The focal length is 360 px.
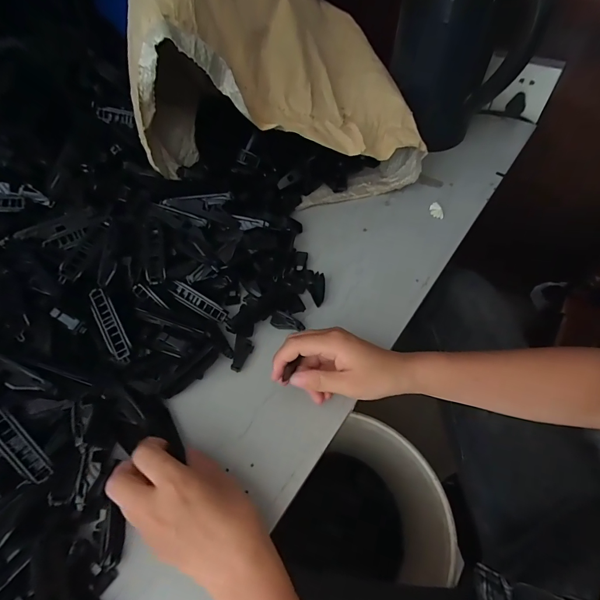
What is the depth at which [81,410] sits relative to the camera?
31.5 cm

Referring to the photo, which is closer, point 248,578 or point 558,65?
point 248,578

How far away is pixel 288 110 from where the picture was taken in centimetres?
45.0

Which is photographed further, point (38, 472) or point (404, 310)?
point (404, 310)

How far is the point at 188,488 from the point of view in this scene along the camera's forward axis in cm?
26.3

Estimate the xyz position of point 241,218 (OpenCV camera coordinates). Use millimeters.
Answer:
(-72, -100, 438)

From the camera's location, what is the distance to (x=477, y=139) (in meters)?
0.613

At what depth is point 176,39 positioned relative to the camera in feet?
1.052

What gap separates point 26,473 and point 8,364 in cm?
9.2

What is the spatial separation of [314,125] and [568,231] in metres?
0.513

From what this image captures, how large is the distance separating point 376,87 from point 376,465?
28.69 inches

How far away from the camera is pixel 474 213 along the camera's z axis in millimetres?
506

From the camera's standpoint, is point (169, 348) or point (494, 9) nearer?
point (169, 348)

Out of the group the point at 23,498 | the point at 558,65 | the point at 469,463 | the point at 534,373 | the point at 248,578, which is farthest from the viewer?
the point at 558,65

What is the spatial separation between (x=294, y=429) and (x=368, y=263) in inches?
8.89

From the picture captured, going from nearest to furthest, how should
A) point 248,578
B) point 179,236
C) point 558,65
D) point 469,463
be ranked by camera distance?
point 248,578
point 179,236
point 469,463
point 558,65

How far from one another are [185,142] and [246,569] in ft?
1.543

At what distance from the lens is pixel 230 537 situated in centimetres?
25.7

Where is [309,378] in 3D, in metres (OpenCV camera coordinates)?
(0.009, 0.074, 0.333)

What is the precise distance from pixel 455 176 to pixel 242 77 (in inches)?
13.51

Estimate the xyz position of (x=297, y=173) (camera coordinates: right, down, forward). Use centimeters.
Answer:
(-0.4, -18.1, 51.2)

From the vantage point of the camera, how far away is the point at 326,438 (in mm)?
347

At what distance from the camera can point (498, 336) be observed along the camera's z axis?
44.8 centimetres
